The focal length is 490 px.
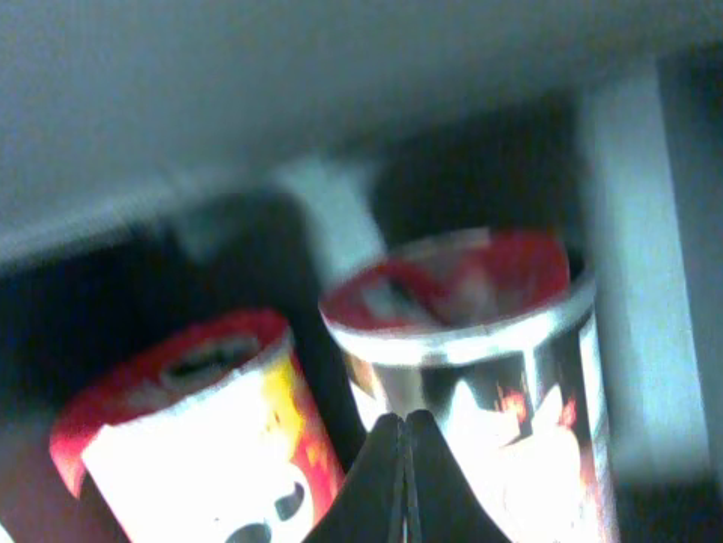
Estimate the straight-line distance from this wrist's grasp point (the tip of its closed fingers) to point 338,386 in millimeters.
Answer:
95

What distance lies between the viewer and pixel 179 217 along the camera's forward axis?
0.179 meters

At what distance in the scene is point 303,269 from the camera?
0.174m

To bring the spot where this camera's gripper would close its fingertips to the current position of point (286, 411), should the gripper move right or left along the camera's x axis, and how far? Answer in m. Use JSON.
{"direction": "left", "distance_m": 0.028}

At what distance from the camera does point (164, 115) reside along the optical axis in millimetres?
92

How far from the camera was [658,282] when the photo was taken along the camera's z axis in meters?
0.150

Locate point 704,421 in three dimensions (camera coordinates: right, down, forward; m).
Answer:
(0.121, 0.053, 0.163)

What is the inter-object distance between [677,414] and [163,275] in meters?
0.193

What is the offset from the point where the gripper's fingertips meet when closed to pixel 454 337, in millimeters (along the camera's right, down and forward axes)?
(13, -20, 11)

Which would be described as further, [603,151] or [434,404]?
[603,151]

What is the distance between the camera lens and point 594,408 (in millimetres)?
121

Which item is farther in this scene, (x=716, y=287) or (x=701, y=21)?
(x=716, y=287)

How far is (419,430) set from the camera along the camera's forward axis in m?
0.081

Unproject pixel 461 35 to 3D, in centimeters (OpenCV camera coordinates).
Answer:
(1.5, -3.6, 7.3)

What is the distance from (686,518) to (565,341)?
12.7 centimetres

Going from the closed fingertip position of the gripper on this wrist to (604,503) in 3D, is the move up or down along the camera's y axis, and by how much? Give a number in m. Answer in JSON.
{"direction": "down", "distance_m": 0.030}

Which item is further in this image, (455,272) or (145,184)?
(455,272)

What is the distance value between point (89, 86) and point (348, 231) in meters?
0.087

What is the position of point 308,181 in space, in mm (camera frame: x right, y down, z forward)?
(-17, -30, 163)

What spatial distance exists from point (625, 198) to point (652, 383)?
68 mm

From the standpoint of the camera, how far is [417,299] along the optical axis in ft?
0.403

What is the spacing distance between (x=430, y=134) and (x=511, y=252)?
46mm

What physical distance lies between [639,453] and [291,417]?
0.128 meters

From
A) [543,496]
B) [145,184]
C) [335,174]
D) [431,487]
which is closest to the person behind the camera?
[431,487]

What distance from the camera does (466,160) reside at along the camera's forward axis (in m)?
0.150

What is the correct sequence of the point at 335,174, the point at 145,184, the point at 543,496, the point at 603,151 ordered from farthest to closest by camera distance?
1. the point at 335,174
2. the point at 603,151
3. the point at 543,496
4. the point at 145,184

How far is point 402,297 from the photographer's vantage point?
0.126 metres
